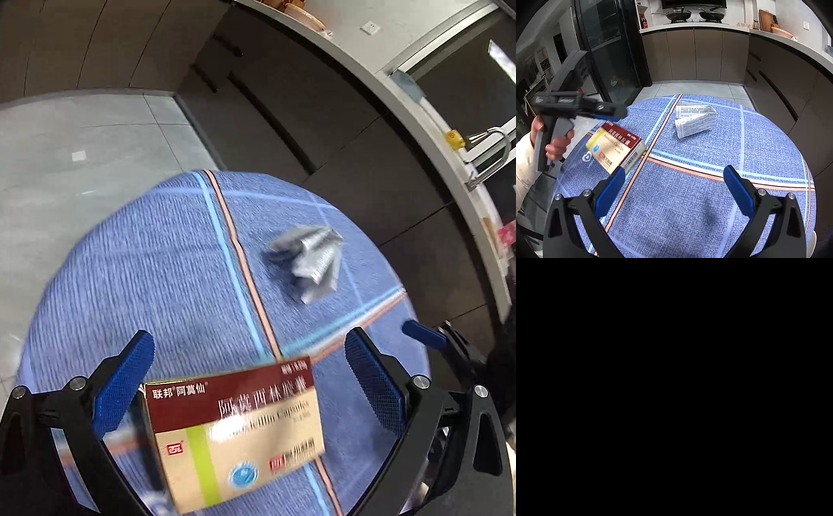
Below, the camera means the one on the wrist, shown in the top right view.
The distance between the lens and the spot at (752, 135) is 20.1 cm.
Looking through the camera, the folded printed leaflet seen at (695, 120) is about 19.3 cm away.
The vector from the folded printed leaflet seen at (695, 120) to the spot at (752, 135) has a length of 11.9 cm.
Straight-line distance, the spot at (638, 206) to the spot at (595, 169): 11.5 cm.
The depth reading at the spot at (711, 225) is 11.9 cm.
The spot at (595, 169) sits 19.0 cm from the camera.
